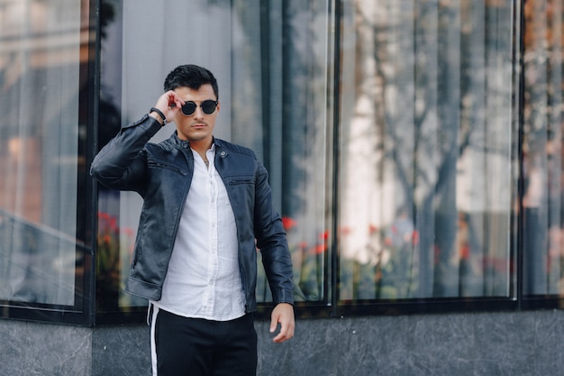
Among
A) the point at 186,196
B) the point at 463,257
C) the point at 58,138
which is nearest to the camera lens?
the point at 186,196

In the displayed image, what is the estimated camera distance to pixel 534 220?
734cm

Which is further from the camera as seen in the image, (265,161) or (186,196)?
(265,161)

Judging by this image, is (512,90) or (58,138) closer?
(58,138)

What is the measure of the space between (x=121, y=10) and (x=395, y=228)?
2.61m

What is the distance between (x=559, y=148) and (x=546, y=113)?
322mm

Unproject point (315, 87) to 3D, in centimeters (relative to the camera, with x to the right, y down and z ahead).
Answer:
(25, -74, 659)

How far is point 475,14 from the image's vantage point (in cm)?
715

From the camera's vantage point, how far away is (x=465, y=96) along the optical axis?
7.12m

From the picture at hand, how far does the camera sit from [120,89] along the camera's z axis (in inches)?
230

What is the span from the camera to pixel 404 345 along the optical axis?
668 cm

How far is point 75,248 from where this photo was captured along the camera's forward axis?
229 inches

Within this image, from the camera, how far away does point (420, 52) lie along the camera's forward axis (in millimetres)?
6965

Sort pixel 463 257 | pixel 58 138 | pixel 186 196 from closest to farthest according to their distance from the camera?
1. pixel 186 196
2. pixel 58 138
3. pixel 463 257

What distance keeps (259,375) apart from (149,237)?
2756mm

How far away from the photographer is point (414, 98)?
6.95 m

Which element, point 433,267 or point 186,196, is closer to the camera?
point 186,196

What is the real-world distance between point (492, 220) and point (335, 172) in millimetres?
1450

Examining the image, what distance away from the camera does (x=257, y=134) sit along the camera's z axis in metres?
6.36

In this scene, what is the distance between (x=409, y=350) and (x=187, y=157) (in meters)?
3.52

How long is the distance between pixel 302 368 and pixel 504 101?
8.97ft

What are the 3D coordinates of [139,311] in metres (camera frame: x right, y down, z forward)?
(-0.93, 0.80, 5.81)

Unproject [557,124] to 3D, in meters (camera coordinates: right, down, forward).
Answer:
(2.28, -0.52, 7.42)
